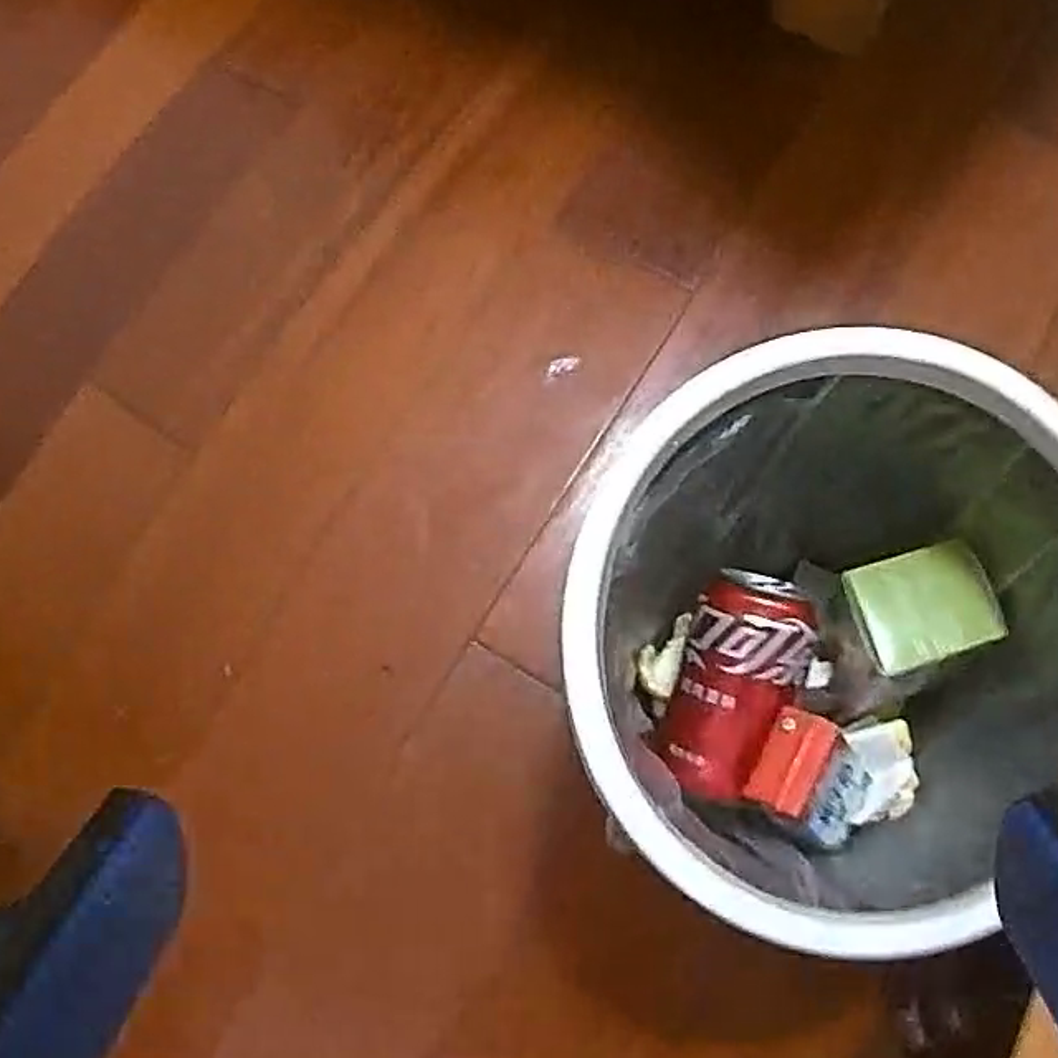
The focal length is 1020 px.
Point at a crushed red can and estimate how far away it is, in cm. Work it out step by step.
Position in the image: (756, 625)
Endpoints: (681, 669), (782, 703)
Size in the image = √((782 - 681)² + (703 - 669)²) = 107 px
Actual size ≈ 5.1 cm
Distance from the camera = focal length · actual size / size in the image = 1020 · 5.1 / 107 = 48.6 cm
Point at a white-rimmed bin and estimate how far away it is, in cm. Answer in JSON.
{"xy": [857, 447], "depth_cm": 45.2}
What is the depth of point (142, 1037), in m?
0.562
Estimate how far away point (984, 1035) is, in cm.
53.5
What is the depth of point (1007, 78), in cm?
76.7
